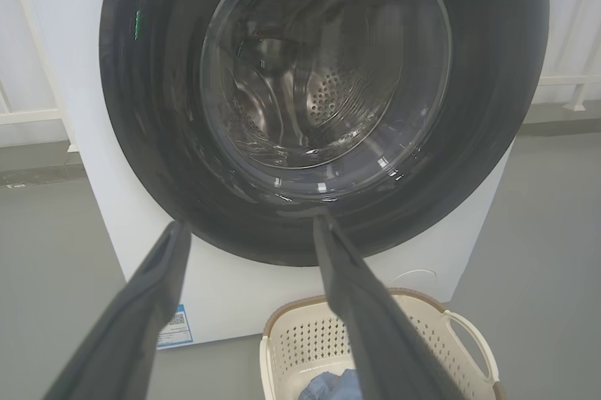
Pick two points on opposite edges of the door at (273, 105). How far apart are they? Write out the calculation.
True size ≈ 46.3 cm
Edges: (107, 105), (529, 105)
Apparent size = 529 - 107 = 422 px
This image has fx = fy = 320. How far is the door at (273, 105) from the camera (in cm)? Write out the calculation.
Depth = focal length × true size / apparent size = 320 × 46.3 / 422 = 35.1 cm
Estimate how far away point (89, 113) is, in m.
0.338
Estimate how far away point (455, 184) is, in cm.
40.0
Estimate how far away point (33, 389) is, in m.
0.501
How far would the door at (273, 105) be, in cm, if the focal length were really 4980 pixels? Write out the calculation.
Depth = focal length × true size / apparent size = 4980 × 46.3 / 422 = 546.4 cm
